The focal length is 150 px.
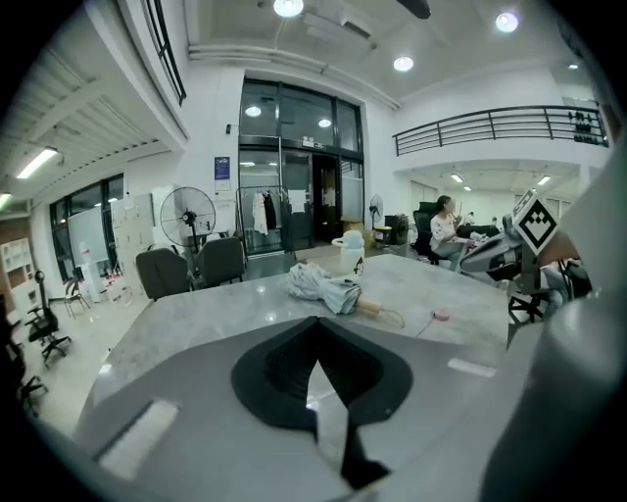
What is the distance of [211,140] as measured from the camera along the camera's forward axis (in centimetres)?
205.8

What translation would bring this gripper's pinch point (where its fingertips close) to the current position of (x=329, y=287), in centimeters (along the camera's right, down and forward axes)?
(2.8, 5.4, 26.6)

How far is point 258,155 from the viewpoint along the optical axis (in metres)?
2.819

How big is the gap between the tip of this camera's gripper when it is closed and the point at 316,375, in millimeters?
186

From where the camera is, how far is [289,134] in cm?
299.8

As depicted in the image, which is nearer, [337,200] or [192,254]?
[192,254]

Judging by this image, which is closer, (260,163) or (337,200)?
(260,163)

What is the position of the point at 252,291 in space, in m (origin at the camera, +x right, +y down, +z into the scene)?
(-0.218, 0.154, 0.471)

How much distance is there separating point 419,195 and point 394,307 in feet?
21.702

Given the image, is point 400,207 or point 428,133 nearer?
point 428,133

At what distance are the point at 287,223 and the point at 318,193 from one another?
5.117ft

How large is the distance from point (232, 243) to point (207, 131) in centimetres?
265.1

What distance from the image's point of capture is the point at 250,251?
3171mm

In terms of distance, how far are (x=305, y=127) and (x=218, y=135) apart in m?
2.076

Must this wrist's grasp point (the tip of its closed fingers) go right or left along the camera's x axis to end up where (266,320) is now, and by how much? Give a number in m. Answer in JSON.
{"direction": "left", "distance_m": 0.131}

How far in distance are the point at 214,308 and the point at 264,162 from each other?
337.7 centimetres

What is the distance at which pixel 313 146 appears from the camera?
3.208 m

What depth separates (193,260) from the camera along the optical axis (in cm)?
202.1

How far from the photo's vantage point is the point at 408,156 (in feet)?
12.363

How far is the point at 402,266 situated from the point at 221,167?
10.335 ft

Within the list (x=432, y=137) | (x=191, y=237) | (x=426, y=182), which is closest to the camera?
(x=191, y=237)

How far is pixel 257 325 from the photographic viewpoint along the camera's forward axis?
32.0 cm

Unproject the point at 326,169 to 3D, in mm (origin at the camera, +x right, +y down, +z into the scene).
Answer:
(311, -2247, 3966)

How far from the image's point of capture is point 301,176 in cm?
333.6

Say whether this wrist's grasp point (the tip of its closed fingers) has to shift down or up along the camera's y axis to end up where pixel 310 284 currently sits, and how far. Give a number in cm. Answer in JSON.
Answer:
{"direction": "down", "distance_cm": 5.4}

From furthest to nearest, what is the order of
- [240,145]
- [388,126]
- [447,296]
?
[388,126] > [240,145] > [447,296]

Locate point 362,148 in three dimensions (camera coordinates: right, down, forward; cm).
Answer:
(142.0, -297.7, 387.1)
